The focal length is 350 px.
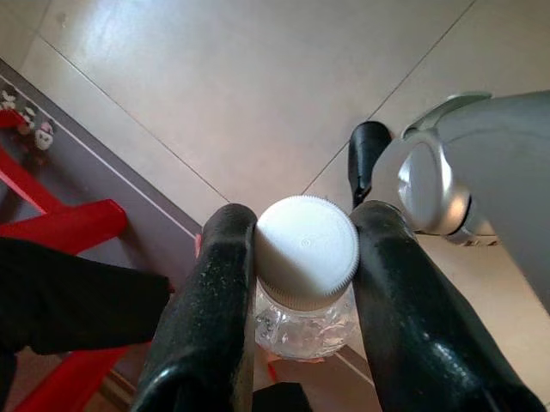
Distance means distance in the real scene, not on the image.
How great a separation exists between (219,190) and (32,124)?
0.428 meters

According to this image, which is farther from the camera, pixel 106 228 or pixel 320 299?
pixel 106 228

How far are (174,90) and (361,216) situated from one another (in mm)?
629

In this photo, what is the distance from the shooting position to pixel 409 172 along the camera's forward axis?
276 millimetres

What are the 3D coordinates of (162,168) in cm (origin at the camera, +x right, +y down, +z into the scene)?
(-23.7, -7.4, 69.5)

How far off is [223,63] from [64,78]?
33.8 cm

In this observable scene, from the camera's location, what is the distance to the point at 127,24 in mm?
631

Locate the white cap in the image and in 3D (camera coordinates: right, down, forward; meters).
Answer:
[306,251], at (0.006, 0.011, 0.084)

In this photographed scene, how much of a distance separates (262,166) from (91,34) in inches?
16.23

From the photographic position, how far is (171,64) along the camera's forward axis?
2.062 feet

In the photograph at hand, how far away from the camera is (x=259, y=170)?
2.153 ft

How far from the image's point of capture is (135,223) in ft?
2.424

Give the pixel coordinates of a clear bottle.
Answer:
[304,318]

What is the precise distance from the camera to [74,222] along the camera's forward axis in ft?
2.076

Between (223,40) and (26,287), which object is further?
(223,40)

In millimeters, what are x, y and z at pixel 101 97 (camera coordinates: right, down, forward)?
(-351, -213, 673)

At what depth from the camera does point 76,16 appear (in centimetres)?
64.7

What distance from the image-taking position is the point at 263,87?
608 millimetres

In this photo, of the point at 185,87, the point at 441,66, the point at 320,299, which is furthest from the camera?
the point at 185,87
